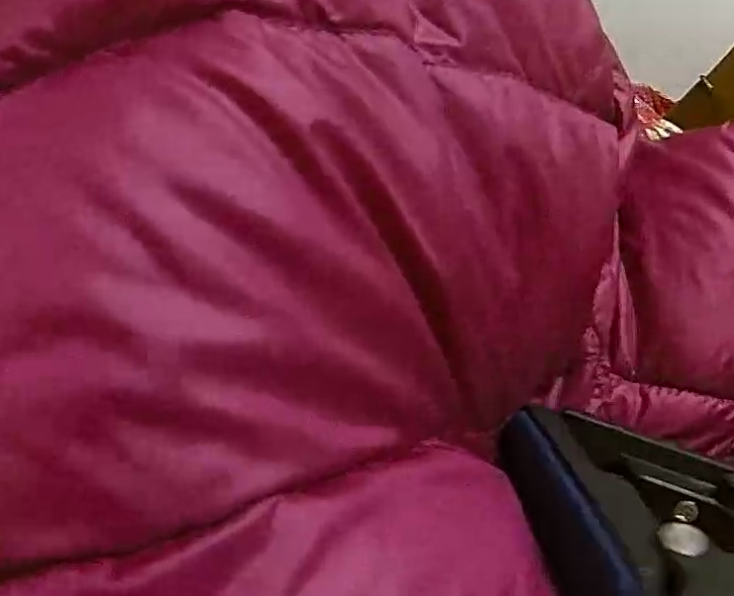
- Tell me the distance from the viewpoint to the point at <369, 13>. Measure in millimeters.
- Its depth is about 87 millimeters.
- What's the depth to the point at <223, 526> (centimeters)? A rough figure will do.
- Roughly 6 centimeters.
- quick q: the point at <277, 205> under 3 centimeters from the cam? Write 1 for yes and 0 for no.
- 0
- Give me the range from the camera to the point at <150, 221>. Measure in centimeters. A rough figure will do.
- The point at <150, 221> sits about 7 centimeters away.
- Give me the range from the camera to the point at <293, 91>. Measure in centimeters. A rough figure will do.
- 7 centimeters from the camera.
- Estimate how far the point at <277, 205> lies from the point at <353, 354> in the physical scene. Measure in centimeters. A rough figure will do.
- I get 2 centimeters.
